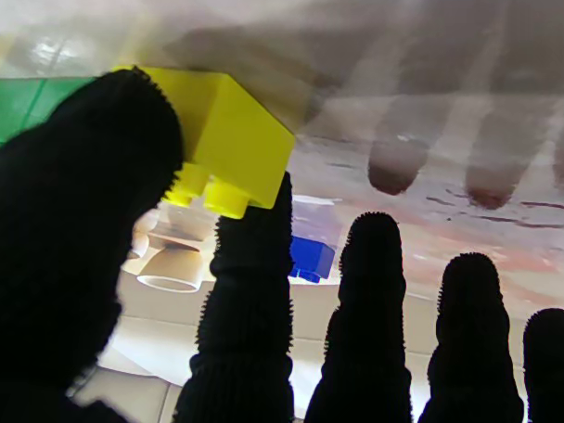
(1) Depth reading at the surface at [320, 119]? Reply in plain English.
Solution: Around 4.4 inches.
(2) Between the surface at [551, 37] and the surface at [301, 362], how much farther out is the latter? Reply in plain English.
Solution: The surface at [301, 362] sits 19.5 inches further back.
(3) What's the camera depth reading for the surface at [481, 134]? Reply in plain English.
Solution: Somewhere near 3.8 inches.
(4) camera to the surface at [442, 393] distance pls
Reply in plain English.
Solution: I'd say 4.9 inches.
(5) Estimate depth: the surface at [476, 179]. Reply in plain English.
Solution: It's roughly 4.8 inches from the lens.
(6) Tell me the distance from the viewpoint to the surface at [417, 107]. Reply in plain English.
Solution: Roughly 3.6 inches from the viewpoint.
